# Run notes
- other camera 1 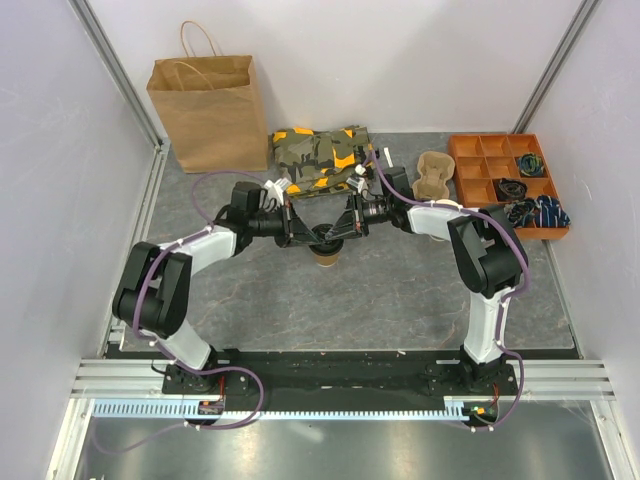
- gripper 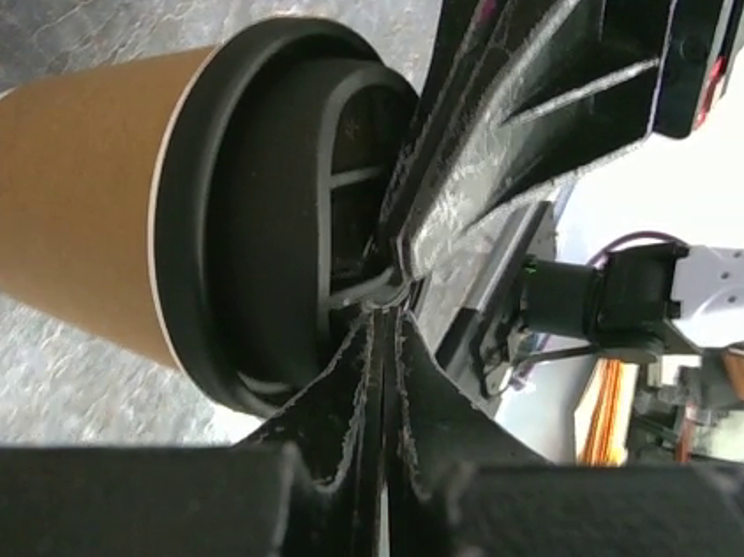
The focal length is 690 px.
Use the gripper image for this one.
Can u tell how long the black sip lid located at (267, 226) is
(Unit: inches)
Roughly 3.1 inches.
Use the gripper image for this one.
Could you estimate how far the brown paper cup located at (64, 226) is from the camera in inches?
Roughly 5.5 inches.
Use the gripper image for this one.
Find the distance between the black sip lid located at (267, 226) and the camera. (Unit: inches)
Roughly 4.8 inches.
